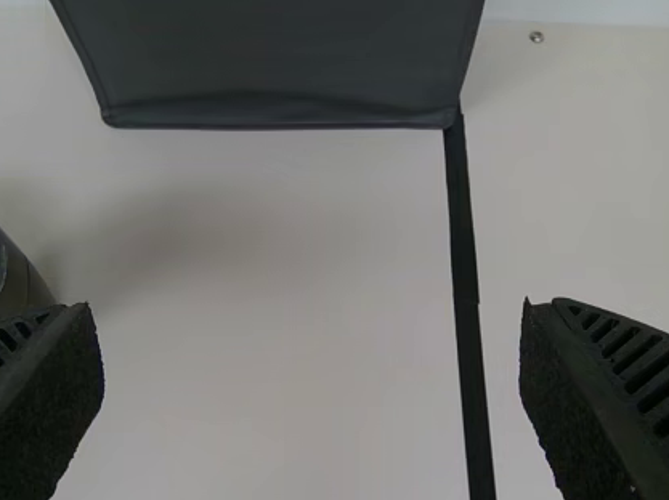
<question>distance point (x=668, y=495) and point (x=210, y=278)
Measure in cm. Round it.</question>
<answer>43 centimeters</answer>
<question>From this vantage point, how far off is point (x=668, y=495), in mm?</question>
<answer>67 millimeters</answer>
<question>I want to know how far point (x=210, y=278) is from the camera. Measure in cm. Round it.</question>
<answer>47 centimeters</answer>
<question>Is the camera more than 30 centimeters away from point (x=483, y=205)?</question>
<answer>yes</answer>
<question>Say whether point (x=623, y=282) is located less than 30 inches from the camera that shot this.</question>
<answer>yes</answer>
